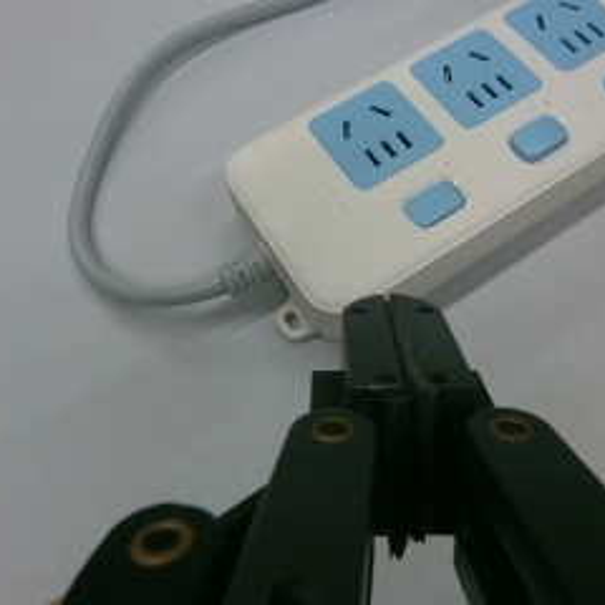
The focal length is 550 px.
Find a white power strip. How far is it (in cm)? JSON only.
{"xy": [427, 165], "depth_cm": 17.6}
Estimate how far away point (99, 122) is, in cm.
22.1
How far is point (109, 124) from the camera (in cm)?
22.0
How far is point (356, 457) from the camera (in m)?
0.07
